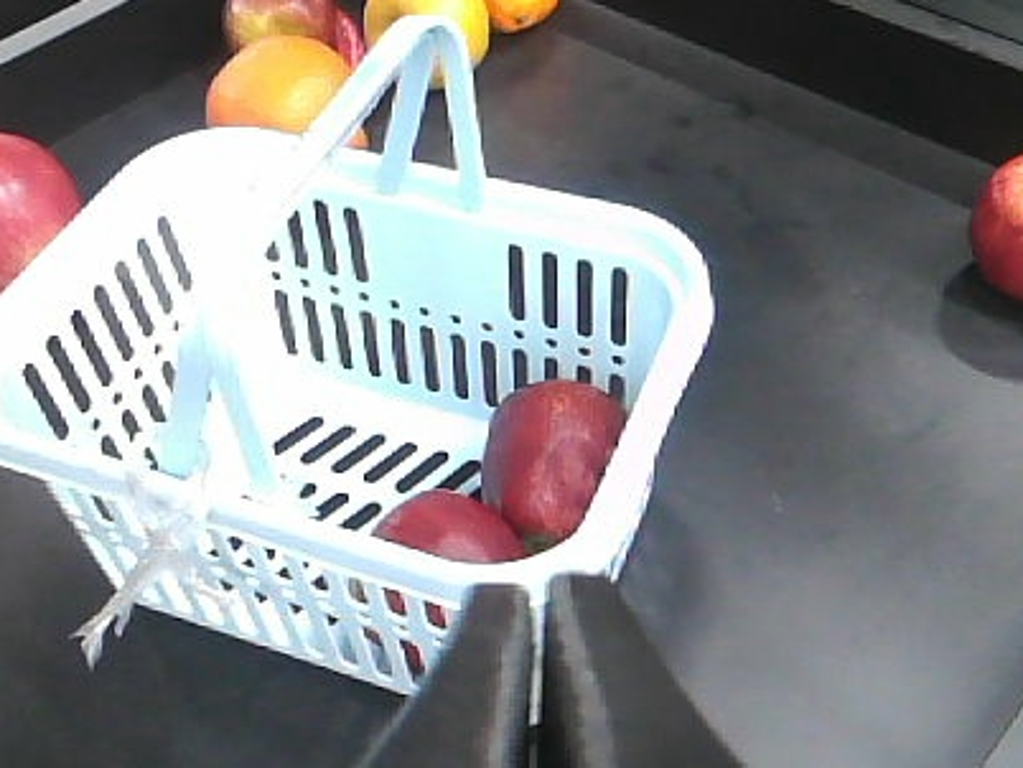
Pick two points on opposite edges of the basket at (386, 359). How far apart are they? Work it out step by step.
True size: about 26.1 cm
Edges: (81, 531), (646, 214)
Size in the image = sqrt((646 - 81)^2 + (531 - 214)^2) = 648 px
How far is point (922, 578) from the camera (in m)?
0.57
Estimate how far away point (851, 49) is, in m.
0.81
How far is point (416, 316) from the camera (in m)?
0.60
